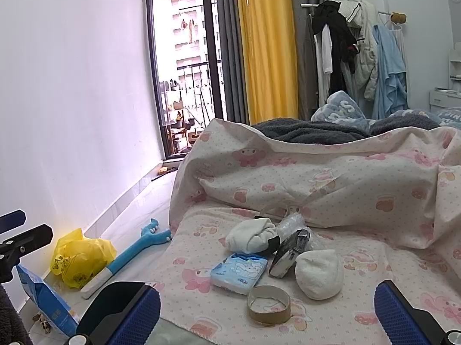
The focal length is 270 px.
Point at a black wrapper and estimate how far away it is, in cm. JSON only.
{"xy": [289, 253], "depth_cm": 32.8}
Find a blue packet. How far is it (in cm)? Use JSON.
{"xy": [48, 300], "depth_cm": 59.4}
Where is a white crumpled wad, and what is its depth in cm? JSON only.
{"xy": [252, 239], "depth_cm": 37.1}
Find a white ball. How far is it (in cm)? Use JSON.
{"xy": [318, 274], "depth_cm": 29.7}
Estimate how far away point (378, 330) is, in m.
0.251
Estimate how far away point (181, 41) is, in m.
2.741
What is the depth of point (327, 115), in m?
0.846
